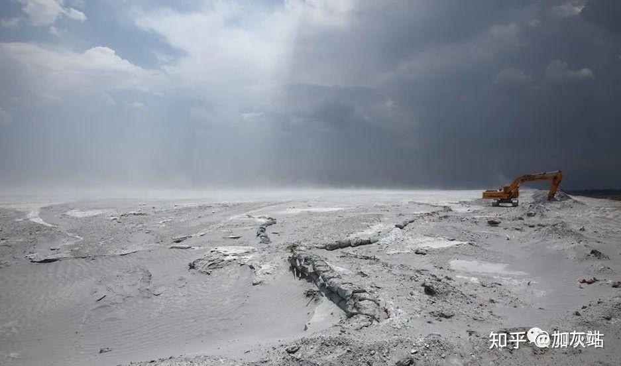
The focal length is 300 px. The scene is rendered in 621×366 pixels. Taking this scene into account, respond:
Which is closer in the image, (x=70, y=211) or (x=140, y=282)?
(x=140, y=282)

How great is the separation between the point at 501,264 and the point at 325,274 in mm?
7903

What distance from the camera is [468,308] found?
761cm

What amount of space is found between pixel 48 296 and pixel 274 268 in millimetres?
7951

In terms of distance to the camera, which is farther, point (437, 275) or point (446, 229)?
point (446, 229)

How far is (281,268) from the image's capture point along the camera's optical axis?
36.7 ft

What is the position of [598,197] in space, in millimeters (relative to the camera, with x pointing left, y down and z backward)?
(-44342, 2197, -46531)

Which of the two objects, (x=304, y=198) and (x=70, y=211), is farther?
(x=304, y=198)

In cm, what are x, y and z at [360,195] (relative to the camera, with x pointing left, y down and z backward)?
(-890, 219, -5403)

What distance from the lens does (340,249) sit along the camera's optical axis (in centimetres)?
1383

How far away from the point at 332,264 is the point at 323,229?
22.6ft

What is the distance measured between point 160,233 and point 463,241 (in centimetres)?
1692

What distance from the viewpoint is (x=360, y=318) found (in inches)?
254

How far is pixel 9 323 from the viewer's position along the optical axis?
9047mm

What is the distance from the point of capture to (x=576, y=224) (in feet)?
60.3

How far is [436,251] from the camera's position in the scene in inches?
535

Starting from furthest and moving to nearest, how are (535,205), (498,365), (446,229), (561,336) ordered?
(535,205) → (446,229) → (561,336) → (498,365)

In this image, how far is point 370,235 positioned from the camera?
1600cm

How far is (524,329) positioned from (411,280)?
3186 millimetres

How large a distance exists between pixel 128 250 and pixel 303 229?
9045 millimetres

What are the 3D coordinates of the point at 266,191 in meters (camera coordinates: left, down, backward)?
(9.79, 1.97, -66.56)

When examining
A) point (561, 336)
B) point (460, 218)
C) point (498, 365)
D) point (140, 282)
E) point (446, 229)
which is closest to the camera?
point (498, 365)

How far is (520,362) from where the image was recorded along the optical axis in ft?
17.5
